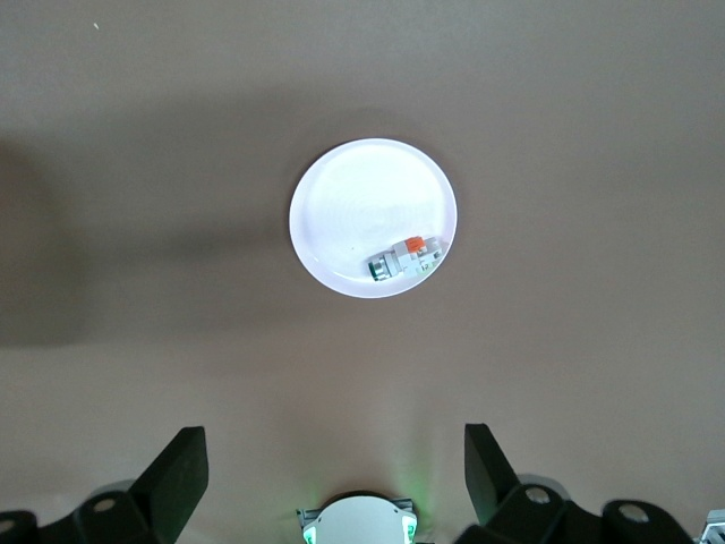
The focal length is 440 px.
How far forward along the approach axis does the plate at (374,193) sit relative to the gripper's fingertips? [mm] Return JSON.
Answer:
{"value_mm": 332}
What two moves in the plane perpendicular to the gripper's axis would put the TCP in line with the plate? [mm] Return JSON. Use signs: + is left and down.
Answer:
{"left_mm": -24, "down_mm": -110}
